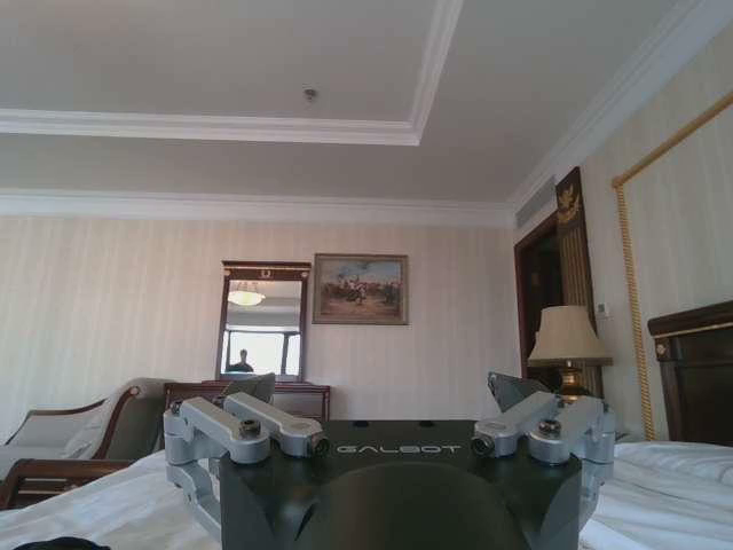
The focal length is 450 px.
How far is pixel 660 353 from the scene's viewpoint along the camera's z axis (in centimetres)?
193.8

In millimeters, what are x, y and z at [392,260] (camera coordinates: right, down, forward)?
(257, -148, 3852)

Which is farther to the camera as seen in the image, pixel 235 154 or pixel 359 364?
pixel 359 364

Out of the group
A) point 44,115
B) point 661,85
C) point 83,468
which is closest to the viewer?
point 83,468

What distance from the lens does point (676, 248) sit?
1967 millimetres

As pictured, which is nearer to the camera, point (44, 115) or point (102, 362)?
point (44, 115)

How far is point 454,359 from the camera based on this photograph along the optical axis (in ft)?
12.06

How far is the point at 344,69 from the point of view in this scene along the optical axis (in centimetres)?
252.2

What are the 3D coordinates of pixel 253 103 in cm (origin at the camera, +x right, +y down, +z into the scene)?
(-68.4, -110.0, 282.4)

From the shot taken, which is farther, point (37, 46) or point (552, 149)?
point (552, 149)

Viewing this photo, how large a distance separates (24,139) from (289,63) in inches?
78.49

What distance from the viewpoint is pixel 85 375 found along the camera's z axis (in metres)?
3.53

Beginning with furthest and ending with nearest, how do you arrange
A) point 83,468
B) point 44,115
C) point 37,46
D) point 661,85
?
point 44,115, point 37,46, point 661,85, point 83,468

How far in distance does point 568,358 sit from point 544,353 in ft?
0.45

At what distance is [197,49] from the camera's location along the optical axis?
93.38 inches

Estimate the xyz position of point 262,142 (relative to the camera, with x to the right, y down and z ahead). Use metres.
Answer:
(-0.678, -0.925, 3.063)

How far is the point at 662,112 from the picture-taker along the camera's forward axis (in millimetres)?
2081

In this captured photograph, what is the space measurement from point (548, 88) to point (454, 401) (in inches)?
92.19

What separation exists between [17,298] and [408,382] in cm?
326.2

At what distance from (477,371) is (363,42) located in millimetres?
2564

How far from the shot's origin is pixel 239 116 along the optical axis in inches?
116.68

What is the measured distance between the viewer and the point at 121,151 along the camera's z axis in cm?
318.9

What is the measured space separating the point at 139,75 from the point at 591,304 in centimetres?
294.8
